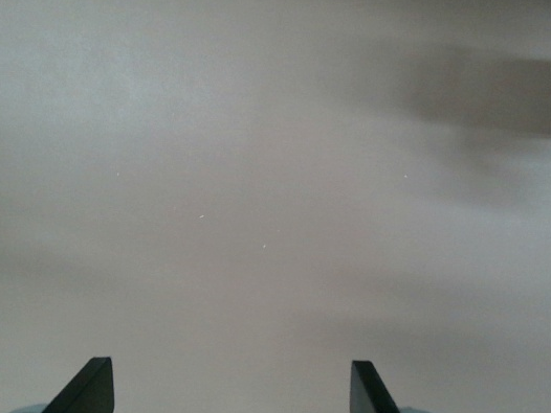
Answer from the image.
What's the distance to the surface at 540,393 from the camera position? 58.6 centimetres.
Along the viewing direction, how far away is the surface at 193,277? 57.5 centimetres.
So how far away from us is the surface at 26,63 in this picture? 54.8 centimetres.
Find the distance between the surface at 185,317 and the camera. 58.1 centimetres.
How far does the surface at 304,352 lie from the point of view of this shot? 58.4 centimetres.
